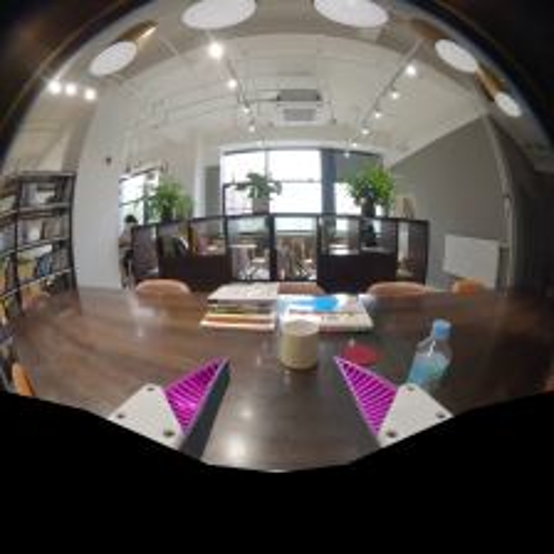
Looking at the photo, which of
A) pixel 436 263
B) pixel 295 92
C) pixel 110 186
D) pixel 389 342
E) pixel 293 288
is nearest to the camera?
pixel 389 342

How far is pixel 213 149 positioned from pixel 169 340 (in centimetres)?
694.1

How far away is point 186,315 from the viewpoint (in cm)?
75.8

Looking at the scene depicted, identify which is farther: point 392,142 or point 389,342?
point 392,142

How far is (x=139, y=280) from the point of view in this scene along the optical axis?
2.02 m

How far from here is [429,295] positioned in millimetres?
893

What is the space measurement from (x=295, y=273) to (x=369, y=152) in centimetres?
589.0

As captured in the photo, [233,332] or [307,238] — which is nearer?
[233,332]

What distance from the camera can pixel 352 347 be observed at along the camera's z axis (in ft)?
1.71

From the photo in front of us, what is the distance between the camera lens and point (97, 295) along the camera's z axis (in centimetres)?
96.9

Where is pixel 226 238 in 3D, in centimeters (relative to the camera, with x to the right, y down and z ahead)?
(-44.2, -32.5, 181.0)

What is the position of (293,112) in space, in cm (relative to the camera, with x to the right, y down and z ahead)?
(26.7, -283.9, 293.7)

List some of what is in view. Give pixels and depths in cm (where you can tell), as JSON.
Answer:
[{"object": "bookshelf", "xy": [30, 236]}, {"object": "dark wooden table", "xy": [149, 335], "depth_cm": 58.0}, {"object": "white cup", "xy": [300, 342], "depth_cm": 43.6}, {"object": "small clear plastic bottle", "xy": [434, 359]}]

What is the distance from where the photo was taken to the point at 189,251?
6.216 ft

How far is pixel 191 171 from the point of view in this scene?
5.39 m

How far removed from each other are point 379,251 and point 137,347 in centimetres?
190.8

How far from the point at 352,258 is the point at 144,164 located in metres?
7.12

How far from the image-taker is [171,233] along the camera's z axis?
214.2 centimetres
